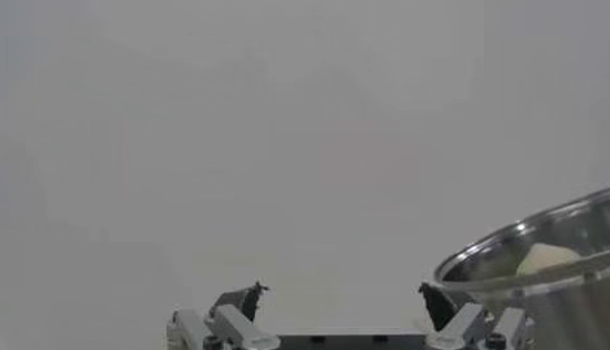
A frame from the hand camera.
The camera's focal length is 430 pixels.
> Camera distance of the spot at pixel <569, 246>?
roughly 0.493 m
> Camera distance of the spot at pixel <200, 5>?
roughly 0.723 m
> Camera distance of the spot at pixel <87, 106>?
roughly 0.701 m
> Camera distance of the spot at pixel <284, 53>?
roughly 0.726 m
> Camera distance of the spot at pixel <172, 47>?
roughly 0.714 m
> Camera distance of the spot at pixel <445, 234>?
roughly 0.706 m
